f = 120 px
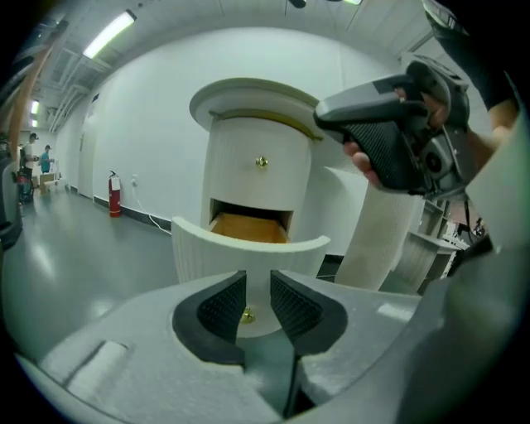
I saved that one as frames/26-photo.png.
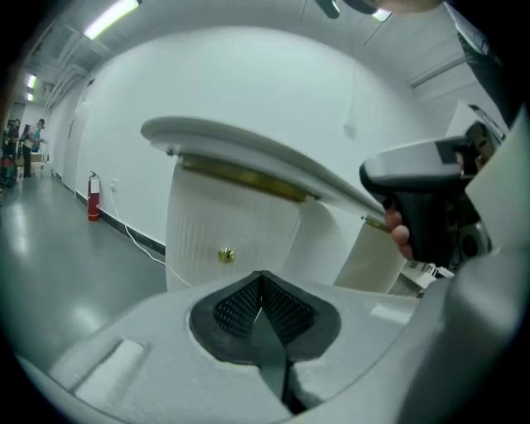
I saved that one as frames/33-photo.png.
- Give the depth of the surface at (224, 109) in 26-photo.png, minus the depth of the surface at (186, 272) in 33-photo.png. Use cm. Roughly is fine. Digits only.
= 6
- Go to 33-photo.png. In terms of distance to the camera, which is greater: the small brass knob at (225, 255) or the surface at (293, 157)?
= small brass knob at (225, 255)
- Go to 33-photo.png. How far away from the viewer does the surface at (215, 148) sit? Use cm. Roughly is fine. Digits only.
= 14
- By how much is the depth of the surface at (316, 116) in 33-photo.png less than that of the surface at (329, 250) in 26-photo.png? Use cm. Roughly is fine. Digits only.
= 29
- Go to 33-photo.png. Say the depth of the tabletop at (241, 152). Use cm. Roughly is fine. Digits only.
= 14
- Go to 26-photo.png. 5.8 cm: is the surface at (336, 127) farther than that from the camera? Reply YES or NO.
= YES
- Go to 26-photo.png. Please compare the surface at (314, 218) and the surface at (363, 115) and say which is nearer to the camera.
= surface at (363, 115)
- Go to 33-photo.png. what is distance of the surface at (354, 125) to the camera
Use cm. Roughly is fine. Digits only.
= 66
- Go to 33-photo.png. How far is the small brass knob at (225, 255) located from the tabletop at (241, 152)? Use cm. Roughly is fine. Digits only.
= 17
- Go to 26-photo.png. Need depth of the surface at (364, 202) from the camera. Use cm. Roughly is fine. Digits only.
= 59
